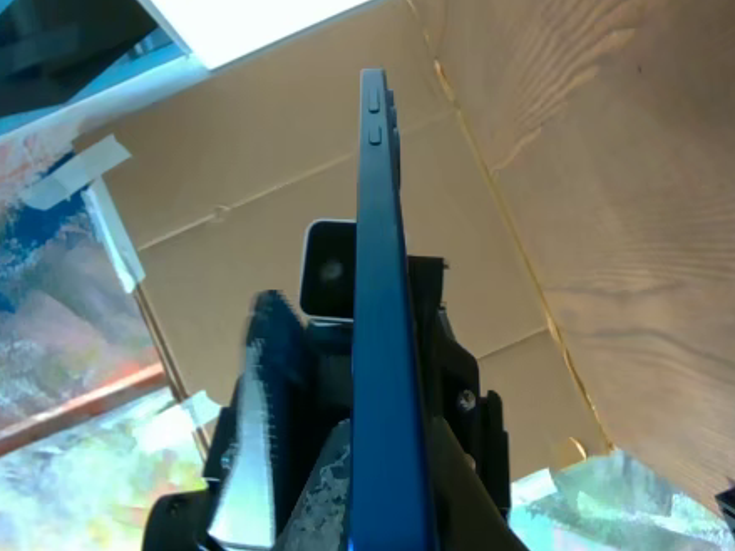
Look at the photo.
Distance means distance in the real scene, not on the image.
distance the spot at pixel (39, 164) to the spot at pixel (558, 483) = 100 centimetres
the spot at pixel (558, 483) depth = 87 centimetres
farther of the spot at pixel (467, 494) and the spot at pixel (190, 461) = The spot at pixel (190, 461)
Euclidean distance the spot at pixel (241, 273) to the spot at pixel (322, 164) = 22 centimetres
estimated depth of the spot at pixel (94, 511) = 90 centimetres
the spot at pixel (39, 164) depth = 90 centimetres
